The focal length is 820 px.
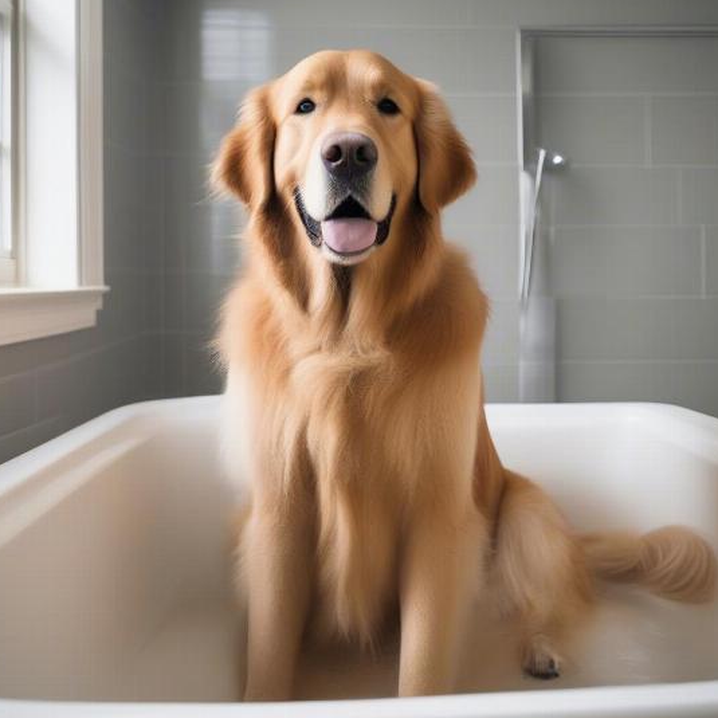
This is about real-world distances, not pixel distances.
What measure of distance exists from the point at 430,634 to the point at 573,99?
80.1 inches

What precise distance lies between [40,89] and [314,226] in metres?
1.14

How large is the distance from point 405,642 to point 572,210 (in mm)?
1856

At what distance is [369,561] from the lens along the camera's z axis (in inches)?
42.6

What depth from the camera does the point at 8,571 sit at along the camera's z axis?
935 millimetres

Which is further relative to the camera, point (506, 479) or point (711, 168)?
point (711, 168)

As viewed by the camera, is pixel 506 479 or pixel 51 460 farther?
pixel 506 479

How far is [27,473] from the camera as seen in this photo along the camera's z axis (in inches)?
43.5

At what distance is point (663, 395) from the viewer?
2660 millimetres

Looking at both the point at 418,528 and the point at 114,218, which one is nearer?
the point at 418,528

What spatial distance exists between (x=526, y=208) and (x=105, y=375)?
1370 mm

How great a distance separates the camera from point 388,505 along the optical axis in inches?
42.2

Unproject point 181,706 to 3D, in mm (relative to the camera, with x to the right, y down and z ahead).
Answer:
(-119, 233, 549)

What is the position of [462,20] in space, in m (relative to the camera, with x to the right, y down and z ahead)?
(0.32, -1.06, 2.55)

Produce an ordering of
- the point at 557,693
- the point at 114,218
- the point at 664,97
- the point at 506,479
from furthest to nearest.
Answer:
1. the point at 664,97
2. the point at 114,218
3. the point at 506,479
4. the point at 557,693

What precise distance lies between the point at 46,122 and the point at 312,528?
4.20ft

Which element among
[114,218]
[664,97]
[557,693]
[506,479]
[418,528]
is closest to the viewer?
[557,693]

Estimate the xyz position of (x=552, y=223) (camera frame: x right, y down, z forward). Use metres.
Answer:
(0.61, -0.43, 2.60)

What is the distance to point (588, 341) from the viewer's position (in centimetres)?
264

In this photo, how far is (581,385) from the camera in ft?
8.67

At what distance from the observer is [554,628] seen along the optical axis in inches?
52.4

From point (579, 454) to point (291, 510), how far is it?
907mm

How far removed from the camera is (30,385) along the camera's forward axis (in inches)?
65.7
